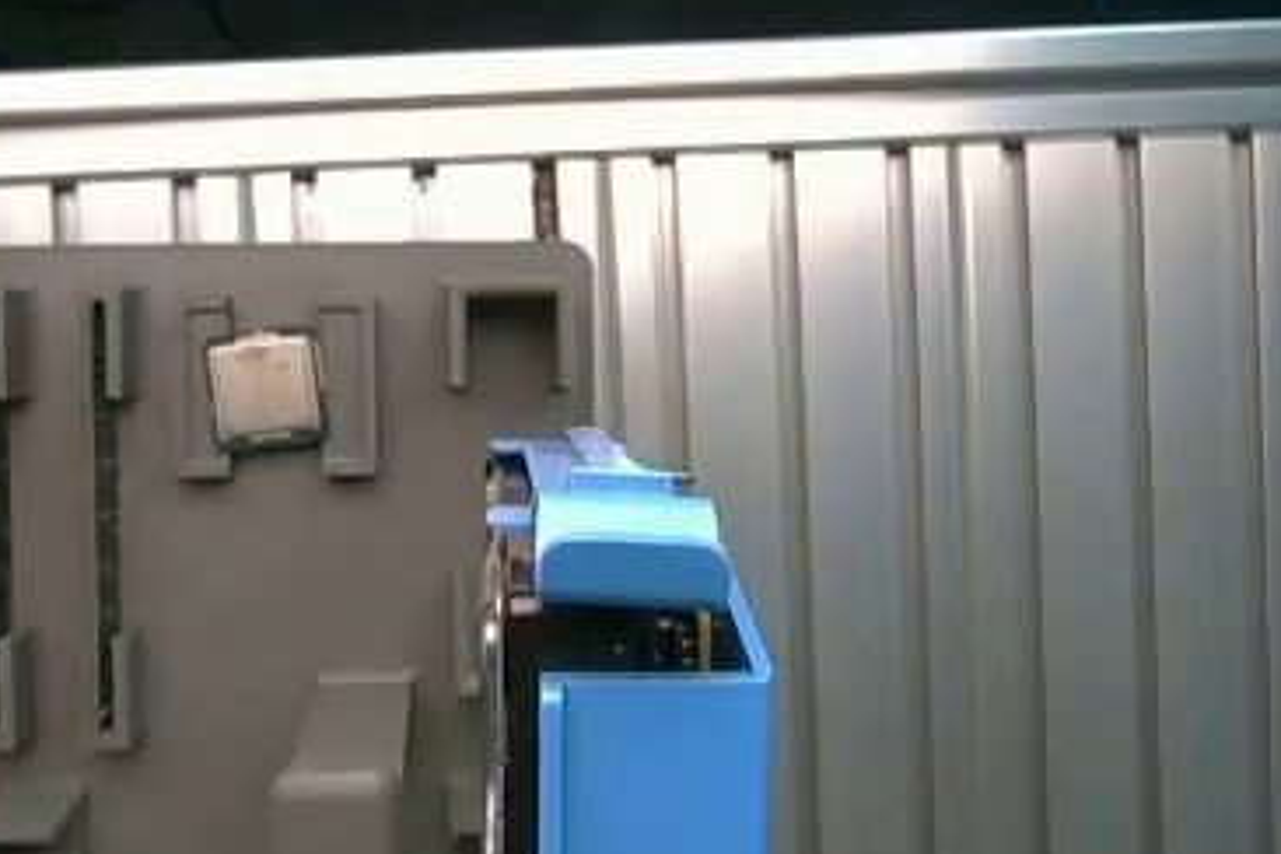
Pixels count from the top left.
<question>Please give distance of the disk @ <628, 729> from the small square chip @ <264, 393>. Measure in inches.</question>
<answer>around 13in</answer>
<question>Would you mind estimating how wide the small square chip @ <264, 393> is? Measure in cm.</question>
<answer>around 3cm</answer>
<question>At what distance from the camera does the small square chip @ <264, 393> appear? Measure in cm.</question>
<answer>around 44cm</answer>
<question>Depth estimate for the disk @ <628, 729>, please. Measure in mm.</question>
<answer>around 112mm</answer>
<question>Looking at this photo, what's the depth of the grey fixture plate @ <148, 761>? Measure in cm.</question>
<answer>around 45cm</answer>
